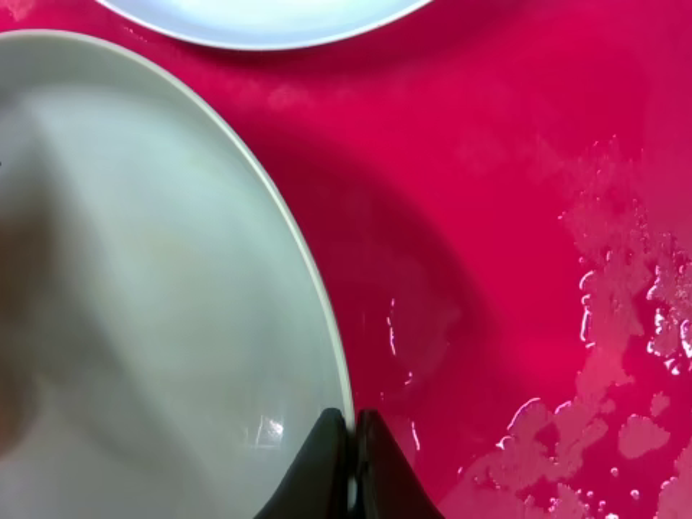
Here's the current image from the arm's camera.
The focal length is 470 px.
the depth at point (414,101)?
14.9 centimeters
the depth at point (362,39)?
14.9 centimeters
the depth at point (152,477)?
12.6 centimeters
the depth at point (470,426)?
15.1 centimeters
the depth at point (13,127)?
12.7 centimeters
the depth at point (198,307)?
12.1 centimeters
